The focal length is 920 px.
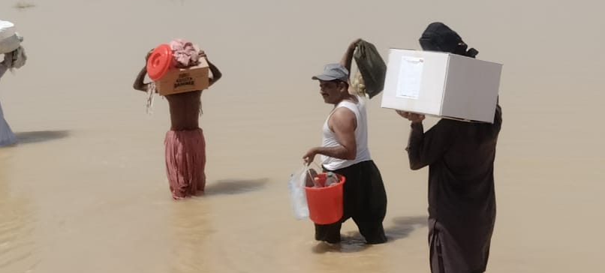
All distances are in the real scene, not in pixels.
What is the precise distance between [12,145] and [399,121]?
3.72 m

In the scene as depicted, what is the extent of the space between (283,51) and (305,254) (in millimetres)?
7509

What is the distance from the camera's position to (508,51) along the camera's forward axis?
11989 millimetres

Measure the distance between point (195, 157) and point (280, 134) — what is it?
6.98 ft

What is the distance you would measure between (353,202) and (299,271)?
0.52 meters

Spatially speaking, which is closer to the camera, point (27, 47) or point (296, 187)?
point (296, 187)

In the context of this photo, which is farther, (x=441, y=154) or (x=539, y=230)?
(x=539, y=230)

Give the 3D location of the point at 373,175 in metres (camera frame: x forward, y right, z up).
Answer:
(5.52, 0.42, -0.24)

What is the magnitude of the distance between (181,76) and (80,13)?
12.6m

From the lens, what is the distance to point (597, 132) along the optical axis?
821 cm

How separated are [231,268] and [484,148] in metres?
2.14

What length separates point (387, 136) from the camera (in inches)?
334

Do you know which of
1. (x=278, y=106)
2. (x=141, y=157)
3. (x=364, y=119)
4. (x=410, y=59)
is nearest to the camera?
(x=410, y=59)

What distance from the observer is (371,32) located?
14.1 meters

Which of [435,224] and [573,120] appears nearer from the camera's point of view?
[435,224]

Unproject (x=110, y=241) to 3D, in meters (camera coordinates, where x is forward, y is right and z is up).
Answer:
(6.09, -1.27, -0.69)

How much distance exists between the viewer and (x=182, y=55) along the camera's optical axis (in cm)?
641

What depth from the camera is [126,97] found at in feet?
34.8

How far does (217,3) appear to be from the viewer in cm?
1875

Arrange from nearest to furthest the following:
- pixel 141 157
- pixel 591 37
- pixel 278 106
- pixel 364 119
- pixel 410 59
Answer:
pixel 410 59 < pixel 364 119 < pixel 141 157 < pixel 278 106 < pixel 591 37

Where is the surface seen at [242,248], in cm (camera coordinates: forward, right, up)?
(586, -38, -71)

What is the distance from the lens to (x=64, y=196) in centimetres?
714

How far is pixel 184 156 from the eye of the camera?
6.67 meters
